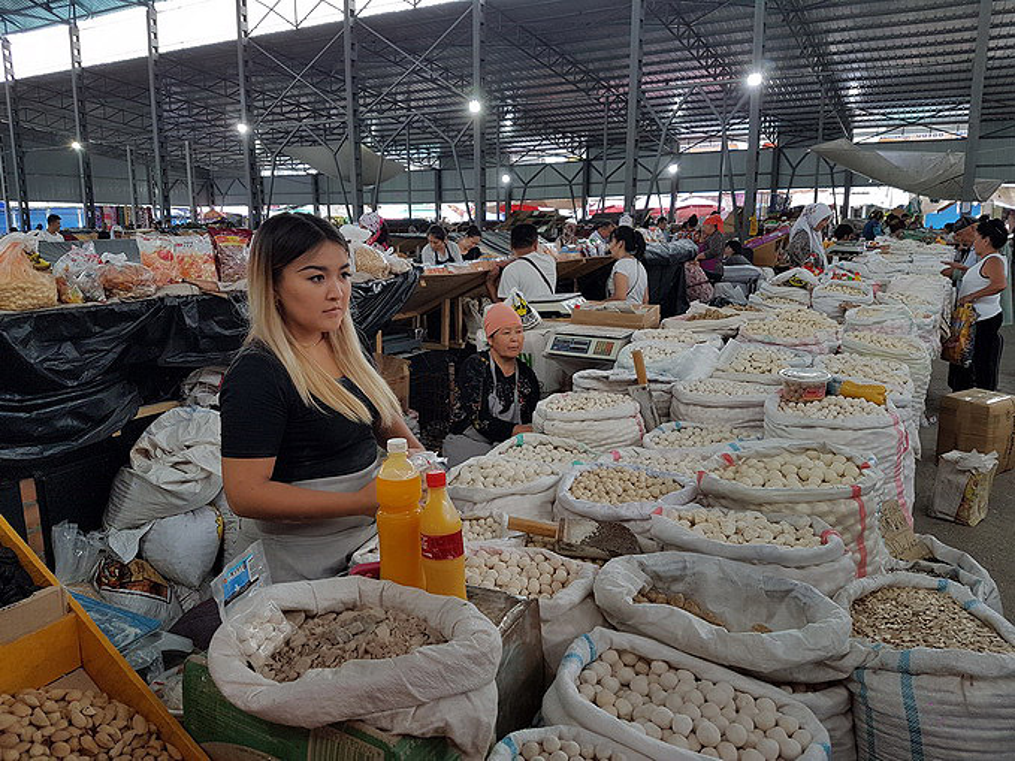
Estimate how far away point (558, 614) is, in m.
1.620
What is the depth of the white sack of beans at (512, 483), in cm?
216.6
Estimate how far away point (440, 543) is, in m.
1.158
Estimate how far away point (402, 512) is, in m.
1.202
